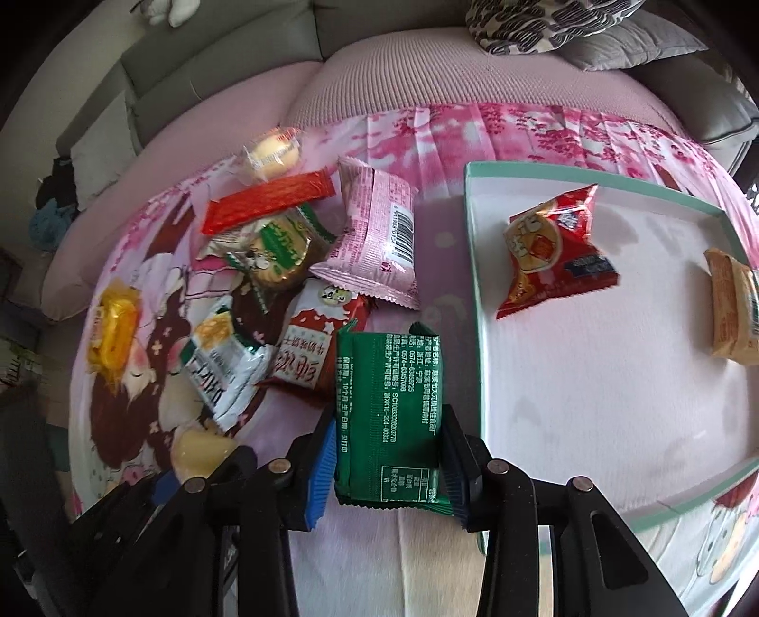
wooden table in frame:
No
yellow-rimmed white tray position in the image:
No yellow-rimmed white tray in this image
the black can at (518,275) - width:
Not found
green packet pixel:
(389,418)
